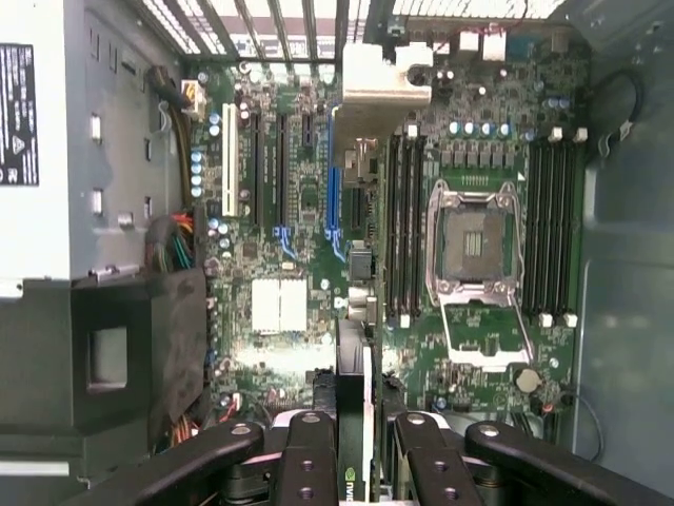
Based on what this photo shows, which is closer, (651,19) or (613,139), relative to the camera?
(651,19)

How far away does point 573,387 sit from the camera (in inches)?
13.61

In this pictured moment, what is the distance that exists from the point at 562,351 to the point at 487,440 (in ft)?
0.990

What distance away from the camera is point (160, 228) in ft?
0.902

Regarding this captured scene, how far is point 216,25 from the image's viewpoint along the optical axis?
0.273 metres

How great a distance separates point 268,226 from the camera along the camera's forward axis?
338 millimetres

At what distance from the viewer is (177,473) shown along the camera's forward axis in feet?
0.261

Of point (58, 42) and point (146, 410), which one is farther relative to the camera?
point (146, 410)

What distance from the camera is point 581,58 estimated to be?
332mm

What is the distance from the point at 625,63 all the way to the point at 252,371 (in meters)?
0.365

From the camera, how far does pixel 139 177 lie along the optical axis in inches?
10.40

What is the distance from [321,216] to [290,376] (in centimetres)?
13.6

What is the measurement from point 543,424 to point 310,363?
8.53 inches

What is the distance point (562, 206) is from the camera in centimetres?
33.9

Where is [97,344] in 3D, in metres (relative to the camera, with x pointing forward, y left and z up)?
(0.208, 0.121, -0.044)

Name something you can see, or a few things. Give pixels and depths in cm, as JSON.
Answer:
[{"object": "gpu", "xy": [355, 369], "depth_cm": 13.5}]

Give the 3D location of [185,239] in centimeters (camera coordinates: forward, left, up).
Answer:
(31.1, 11.3, 1.4)

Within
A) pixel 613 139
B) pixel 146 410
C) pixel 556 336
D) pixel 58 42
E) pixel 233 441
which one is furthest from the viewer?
pixel 556 336
